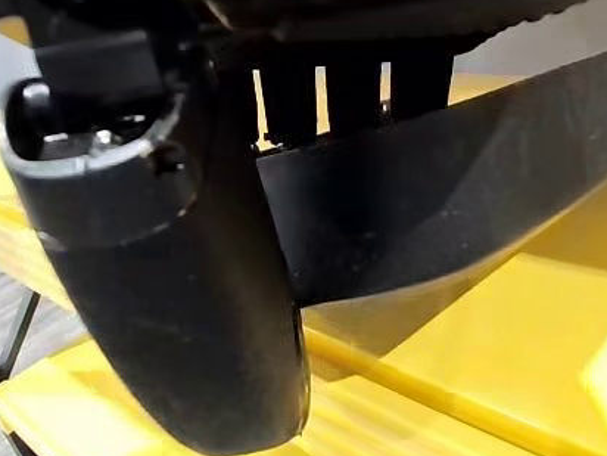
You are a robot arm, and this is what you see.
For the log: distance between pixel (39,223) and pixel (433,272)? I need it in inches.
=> The real-world distance between pixel (39,223) and pixel (433,272) is approximately 2.8 inches.
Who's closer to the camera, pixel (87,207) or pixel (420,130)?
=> Weighing pixel (87,207) against pixel (420,130) for camera distance, the nearer is pixel (87,207).
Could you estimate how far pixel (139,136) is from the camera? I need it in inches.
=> From the lens, pixel (139,136) is about 2.5 inches away.
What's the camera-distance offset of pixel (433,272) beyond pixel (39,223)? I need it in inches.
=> In this image, pixel (433,272) is behind pixel (39,223) by roughly 1.1 inches.
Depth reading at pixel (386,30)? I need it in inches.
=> As far as I can tell, pixel (386,30) is 2.6 inches from the camera.
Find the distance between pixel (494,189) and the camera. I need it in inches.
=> The distance from the camera to pixel (494,189) is 3.8 inches.
